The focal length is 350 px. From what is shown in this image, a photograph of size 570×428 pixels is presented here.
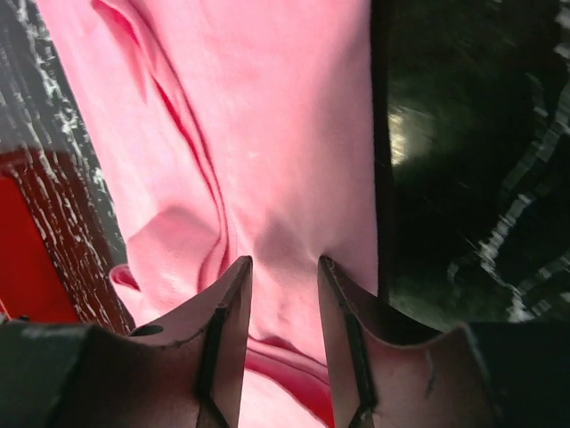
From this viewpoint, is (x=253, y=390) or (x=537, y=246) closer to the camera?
(x=537, y=246)

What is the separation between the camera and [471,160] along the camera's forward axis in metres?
0.101

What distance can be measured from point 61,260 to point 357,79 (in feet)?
1.709

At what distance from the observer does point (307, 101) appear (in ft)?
0.387

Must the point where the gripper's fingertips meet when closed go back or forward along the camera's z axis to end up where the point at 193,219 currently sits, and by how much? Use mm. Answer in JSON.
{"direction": "forward", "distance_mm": 33}

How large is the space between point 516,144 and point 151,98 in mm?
158

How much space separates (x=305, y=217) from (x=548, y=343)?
0.106 metres

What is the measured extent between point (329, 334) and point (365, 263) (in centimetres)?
3.1

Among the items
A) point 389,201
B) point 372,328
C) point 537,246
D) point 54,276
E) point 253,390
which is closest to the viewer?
point 372,328

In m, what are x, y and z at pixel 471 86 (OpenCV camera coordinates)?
(0.050, -0.036, 0.094)

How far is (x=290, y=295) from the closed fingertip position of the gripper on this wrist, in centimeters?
1.7

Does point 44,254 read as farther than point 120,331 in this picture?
Yes

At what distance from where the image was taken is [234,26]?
0.413ft

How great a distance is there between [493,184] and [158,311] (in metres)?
0.175

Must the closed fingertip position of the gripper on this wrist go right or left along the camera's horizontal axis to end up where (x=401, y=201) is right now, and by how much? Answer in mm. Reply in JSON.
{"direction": "right", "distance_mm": 41}

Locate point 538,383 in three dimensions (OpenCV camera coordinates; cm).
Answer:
(2.2, 1.5, 3.1)

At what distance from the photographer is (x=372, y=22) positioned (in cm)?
10.4

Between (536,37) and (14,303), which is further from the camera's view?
(14,303)

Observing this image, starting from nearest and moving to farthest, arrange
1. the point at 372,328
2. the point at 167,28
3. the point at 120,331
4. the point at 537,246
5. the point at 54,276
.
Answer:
the point at 372,328
the point at 537,246
the point at 167,28
the point at 120,331
the point at 54,276

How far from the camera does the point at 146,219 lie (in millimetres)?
224

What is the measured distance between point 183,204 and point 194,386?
134 millimetres

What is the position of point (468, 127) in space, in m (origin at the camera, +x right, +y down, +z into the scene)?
(0.051, -0.025, 0.098)

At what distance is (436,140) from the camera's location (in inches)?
4.13

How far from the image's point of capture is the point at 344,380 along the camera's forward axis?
89 millimetres

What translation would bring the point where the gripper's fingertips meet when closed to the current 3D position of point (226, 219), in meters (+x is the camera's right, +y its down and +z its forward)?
(-0.028, -0.018, 0.017)

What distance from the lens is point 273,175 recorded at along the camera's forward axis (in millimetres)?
139

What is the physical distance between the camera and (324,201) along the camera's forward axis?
129 millimetres
